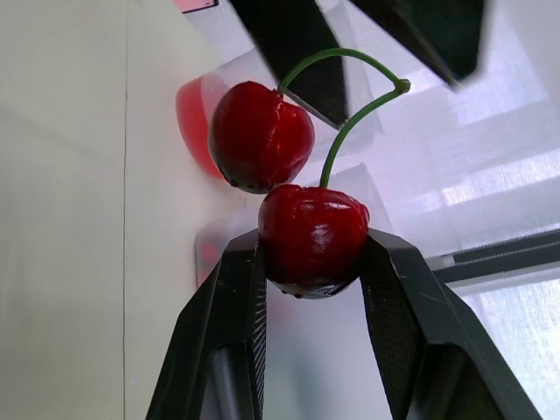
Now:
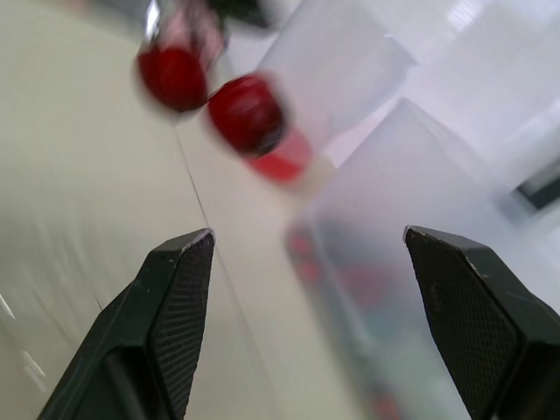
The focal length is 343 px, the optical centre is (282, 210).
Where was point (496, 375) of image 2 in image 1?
on the gripper
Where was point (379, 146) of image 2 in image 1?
hidden
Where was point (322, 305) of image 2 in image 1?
hidden
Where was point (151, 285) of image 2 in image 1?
on the gripper
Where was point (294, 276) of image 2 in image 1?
[193, 284]
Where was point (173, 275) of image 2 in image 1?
on the gripper
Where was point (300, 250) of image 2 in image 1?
[208, 260]
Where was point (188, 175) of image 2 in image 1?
[115, 145]
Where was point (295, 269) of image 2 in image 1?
[196, 277]
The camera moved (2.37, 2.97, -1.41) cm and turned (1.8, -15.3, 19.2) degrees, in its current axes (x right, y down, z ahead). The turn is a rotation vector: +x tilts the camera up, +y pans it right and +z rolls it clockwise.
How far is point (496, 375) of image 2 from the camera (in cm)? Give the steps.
Match in image 1: it moves with the camera, so can't triangulate
Depth ~ 6.1 cm
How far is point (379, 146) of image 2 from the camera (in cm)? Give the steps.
Match in image 1: hidden, so can't triangulate
Depth ~ 36.7 cm
